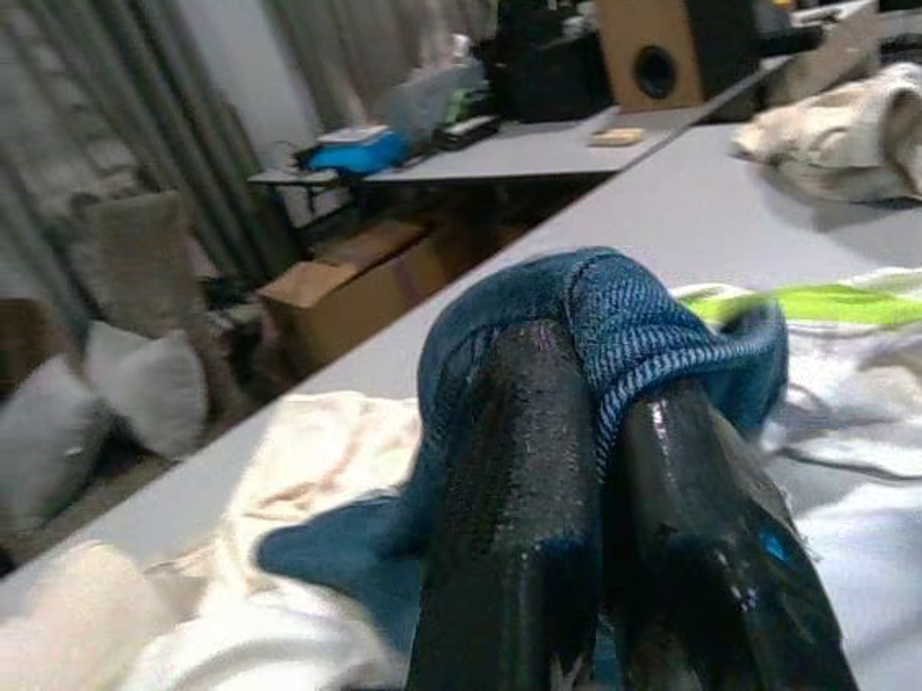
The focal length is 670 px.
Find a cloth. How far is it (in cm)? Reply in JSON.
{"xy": [875, 138], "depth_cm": 64.3}
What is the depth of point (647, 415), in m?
0.067
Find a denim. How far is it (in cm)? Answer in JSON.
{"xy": [639, 339], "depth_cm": 7.8}
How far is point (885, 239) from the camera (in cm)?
66.8
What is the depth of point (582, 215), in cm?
95.3
